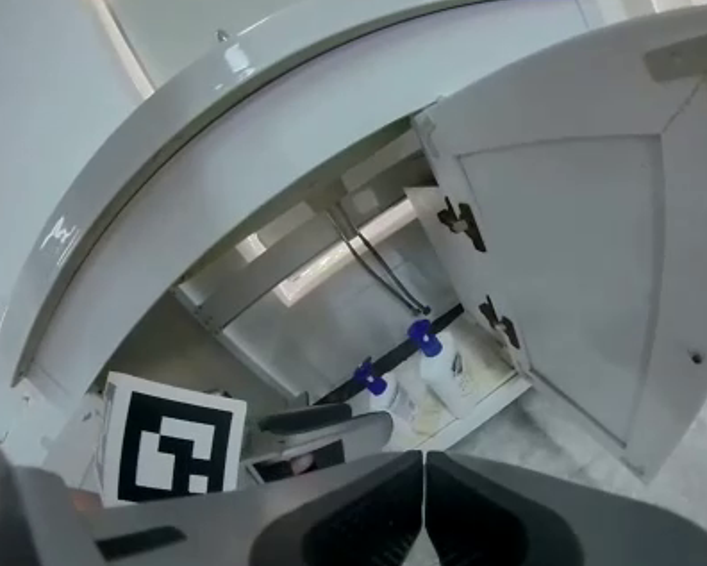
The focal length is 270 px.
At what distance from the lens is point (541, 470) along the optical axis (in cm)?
38.8

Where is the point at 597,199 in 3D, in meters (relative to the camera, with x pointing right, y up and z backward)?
(0.133, 0.053, -0.111)

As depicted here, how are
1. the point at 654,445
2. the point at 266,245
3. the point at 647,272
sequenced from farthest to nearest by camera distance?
the point at 266,245
the point at 654,445
the point at 647,272

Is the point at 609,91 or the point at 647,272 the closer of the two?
the point at 609,91

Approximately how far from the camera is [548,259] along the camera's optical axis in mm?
185

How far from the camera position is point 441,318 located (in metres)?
0.88

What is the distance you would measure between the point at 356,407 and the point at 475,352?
0.32 meters

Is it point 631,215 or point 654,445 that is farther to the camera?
point 654,445

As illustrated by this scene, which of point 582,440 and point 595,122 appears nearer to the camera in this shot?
point 595,122

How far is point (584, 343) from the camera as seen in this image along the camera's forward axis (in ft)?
0.62

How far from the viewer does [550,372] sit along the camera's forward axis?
0.29 metres

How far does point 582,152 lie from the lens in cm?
10.5

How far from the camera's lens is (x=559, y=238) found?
0.16m

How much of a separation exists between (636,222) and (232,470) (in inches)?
9.63

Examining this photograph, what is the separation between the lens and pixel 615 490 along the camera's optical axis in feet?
0.84

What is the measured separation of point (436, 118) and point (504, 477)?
271mm

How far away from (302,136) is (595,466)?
71.5 centimetres

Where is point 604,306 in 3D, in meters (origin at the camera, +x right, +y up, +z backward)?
(0.182, -0.013, -0.143)

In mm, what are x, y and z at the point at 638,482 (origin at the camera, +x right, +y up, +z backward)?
(498, -369, -233)

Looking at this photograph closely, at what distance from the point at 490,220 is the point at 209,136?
27.7 centimetres

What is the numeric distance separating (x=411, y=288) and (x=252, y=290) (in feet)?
1.49

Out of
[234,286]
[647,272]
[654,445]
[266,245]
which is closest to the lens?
[647,272]

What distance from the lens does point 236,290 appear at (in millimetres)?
704
